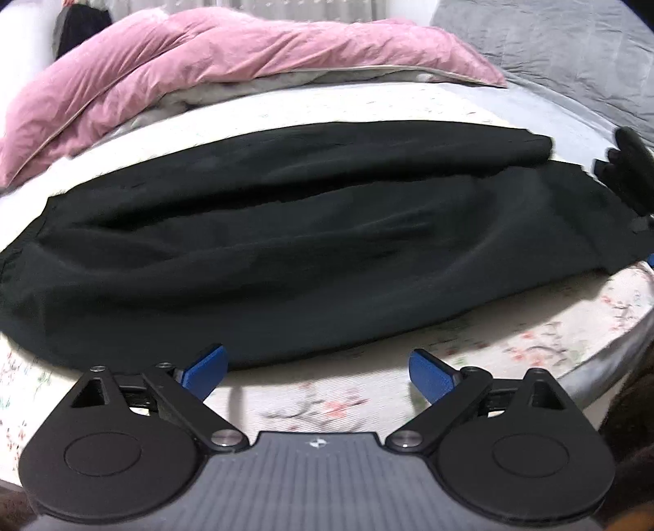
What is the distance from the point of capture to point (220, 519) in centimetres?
3.7

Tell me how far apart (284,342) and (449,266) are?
5.10 inches

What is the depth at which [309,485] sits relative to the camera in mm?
47

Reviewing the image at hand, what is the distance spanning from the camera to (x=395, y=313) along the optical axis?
184 mm

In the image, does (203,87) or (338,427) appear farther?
(203,87)

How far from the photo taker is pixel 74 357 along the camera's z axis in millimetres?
169

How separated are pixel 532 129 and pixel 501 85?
53.3cm

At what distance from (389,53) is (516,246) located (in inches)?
32.07

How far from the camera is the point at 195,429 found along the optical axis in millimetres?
63

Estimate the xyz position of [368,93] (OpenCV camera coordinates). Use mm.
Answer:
(114, -452, 646)

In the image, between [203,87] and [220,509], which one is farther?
[203,87]

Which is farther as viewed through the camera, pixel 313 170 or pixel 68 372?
pixel 313 170

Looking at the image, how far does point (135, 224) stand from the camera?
0.932 ft

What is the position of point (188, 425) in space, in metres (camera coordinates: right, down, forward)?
(-0.033, 0.036, 0.064)

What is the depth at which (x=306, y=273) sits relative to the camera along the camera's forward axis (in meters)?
0.21

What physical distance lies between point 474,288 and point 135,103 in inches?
33.06

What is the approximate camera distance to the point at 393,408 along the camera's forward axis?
0.16 m
